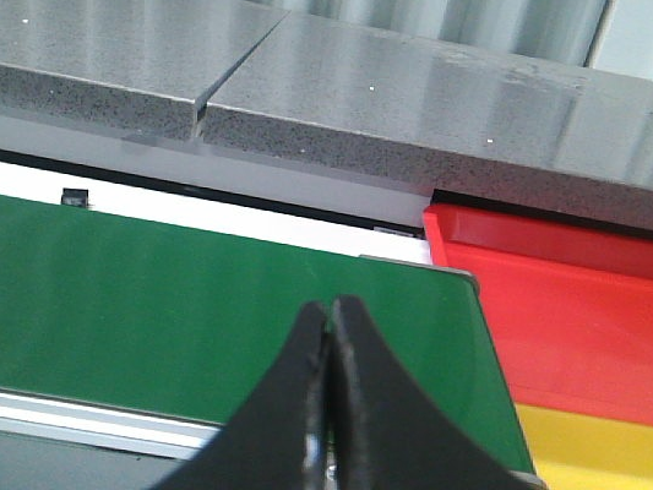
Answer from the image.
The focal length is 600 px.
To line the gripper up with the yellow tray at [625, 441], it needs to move 0.164 metres to the right.
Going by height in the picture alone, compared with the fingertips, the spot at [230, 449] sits lower.
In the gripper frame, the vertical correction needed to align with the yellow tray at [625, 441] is 0.188 metres down.
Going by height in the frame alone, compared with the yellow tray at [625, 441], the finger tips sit higher.
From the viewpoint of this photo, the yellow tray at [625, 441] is 0.344 metres away.
